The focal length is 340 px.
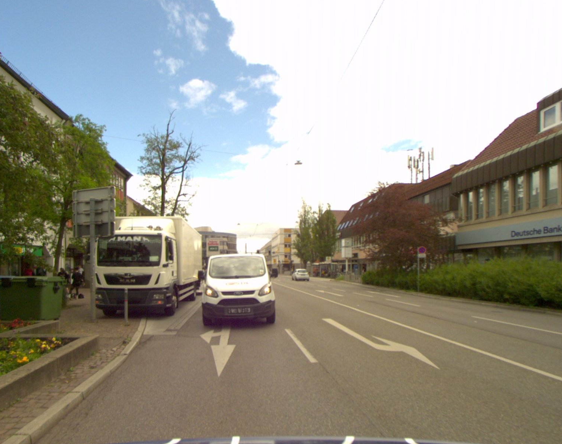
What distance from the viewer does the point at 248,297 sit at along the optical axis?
8.91 metres

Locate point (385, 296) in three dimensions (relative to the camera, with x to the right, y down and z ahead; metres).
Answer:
(5.71, 4.28, 19.53)

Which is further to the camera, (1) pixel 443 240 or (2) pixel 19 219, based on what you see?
(1) pixel 443 240

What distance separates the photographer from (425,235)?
74.1ft

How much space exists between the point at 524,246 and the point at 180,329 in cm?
2183

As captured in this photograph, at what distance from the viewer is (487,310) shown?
551 inches

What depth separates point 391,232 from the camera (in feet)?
82.3

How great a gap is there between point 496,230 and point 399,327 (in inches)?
700

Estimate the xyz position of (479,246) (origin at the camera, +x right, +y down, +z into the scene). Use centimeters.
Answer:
(1313, 187, 2488)

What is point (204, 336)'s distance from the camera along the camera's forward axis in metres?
7.91

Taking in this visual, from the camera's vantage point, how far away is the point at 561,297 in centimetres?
1191

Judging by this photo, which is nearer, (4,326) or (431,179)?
(4,326)

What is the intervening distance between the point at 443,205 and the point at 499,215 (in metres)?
13.3

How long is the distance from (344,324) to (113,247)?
7.46 meters

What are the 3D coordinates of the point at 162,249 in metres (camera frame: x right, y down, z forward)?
(-3.63, 0.84, 9.79)

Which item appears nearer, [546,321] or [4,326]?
[4,326]

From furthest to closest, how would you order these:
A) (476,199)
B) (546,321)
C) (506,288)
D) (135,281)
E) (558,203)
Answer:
(476,199)
(558,203)
(506,288)
(546,321)
(135,281)

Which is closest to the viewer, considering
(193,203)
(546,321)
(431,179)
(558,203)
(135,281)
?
(135,281)

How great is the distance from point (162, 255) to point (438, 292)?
15.4m

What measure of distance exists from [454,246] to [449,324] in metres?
21.0

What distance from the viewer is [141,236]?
386 inches

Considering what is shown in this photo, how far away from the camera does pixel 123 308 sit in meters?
8.24

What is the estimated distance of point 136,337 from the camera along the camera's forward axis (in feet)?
24.4
